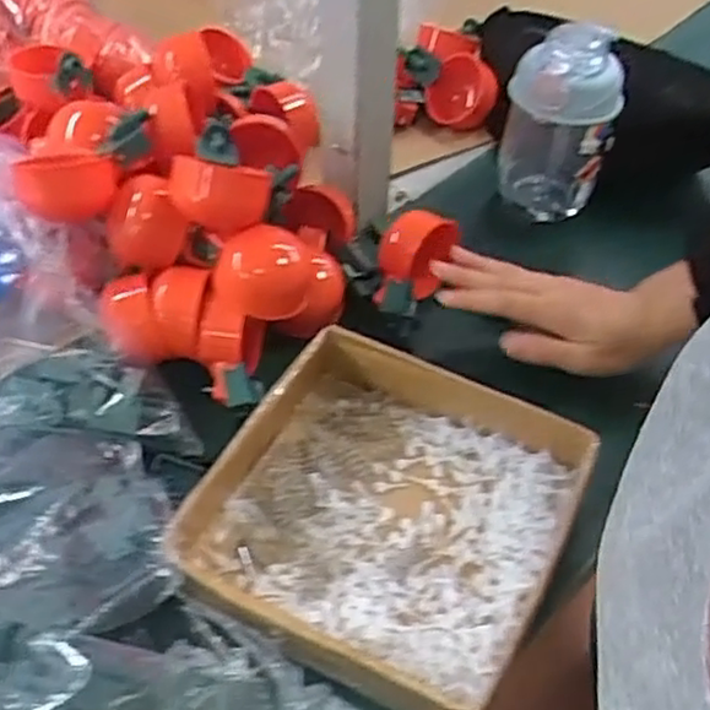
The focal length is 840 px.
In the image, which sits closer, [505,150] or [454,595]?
[454,595]

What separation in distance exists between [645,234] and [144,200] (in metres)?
0.415

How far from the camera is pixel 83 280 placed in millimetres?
577

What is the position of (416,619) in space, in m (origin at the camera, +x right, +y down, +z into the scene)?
(0.033, 0.142, 0.451)

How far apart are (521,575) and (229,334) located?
23.7 cm

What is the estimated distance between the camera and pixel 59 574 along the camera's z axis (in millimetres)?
403

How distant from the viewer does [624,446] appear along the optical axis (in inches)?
21.85

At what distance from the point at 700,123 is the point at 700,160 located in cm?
3.9

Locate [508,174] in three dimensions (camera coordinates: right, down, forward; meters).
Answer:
(0.132, -0.156, 0.729)

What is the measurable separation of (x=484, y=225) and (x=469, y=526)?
0.308 m

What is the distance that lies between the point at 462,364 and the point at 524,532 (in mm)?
144

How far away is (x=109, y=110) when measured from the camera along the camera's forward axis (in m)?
0.600

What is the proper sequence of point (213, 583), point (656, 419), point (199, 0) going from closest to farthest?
point (656, 419) < point (213, 583) < point (199, 0)

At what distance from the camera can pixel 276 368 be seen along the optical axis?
600 millimetres

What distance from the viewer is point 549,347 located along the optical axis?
56.0 cm

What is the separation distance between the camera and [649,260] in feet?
2.373

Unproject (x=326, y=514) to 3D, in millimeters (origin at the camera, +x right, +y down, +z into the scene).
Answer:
(-16, 93, 490)

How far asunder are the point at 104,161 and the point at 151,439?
18.4 cm

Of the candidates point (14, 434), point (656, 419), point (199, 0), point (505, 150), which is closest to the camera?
point (656, 419)

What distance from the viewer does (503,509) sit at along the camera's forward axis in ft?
1.625

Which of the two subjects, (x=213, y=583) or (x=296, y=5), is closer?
(x=213, y=583)

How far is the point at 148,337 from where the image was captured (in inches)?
21.85

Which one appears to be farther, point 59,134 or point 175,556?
point 59,134
